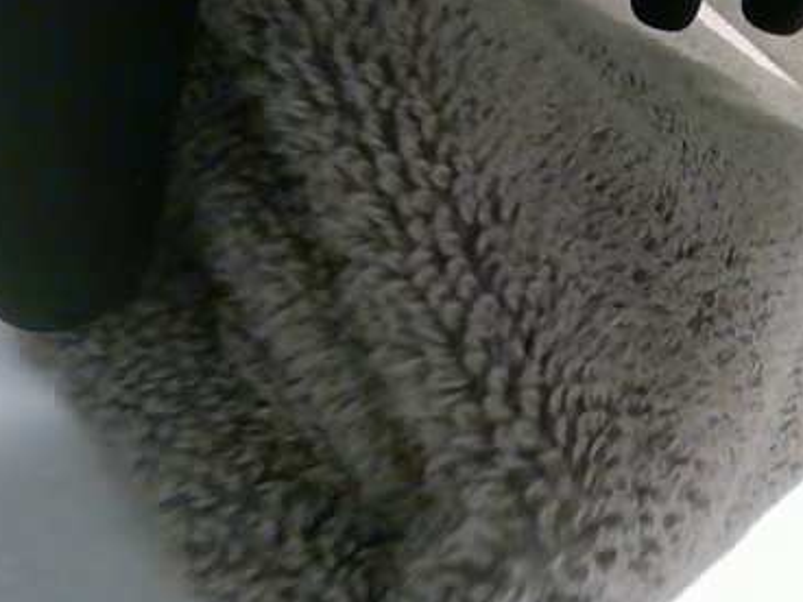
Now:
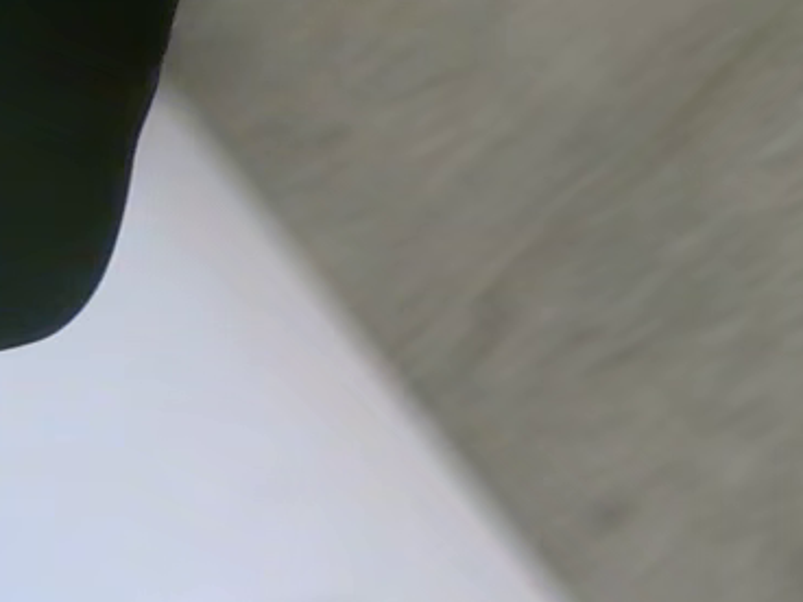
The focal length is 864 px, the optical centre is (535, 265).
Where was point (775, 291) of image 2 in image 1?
out of view
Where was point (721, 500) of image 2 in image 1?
out of view
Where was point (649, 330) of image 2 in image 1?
out of view
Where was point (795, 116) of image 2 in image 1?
out of view
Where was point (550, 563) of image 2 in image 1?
out of view
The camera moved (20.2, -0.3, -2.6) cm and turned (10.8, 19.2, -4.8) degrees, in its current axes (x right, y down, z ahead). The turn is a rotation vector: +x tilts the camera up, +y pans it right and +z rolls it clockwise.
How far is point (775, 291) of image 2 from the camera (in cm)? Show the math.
In image 1: out of view, so can't triangulate
Estimated depth ≈ 63.3 cm
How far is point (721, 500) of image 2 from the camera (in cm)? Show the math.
In image 1: out of view, so can't triangulate
Estimated depth ≈ 61.7 cm
